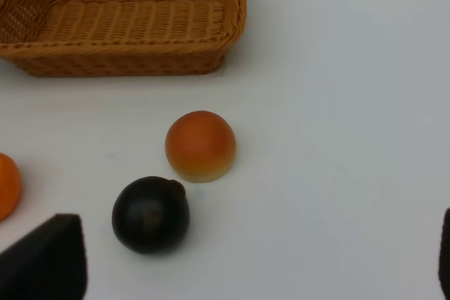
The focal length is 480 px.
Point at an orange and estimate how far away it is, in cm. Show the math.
Location: (9, 178)
Edges: (10, 158), (10, 214)
Span in the image = 214 - 158 = 56 px
Real span ~ 4.9 cm
Depth = focal length * real span / span in the image = 480 * 4.9 / 56 = 42.0 cm
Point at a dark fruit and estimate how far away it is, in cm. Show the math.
Location: (150, 215)
Edges: (112, 222), (188, 207)
Span in the image = sqrt((188 - 112)**2 + (222 - 207)**2) = 77 px
Real span ~ 6.0 cm
Depth = focal length * real span / span in the image = 480 * 6.0 / 77 = 37.4 cm
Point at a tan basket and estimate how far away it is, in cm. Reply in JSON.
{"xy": [143, 13], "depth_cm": 64.9}
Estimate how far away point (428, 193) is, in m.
0.434
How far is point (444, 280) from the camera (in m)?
0.120
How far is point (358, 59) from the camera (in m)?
0.557
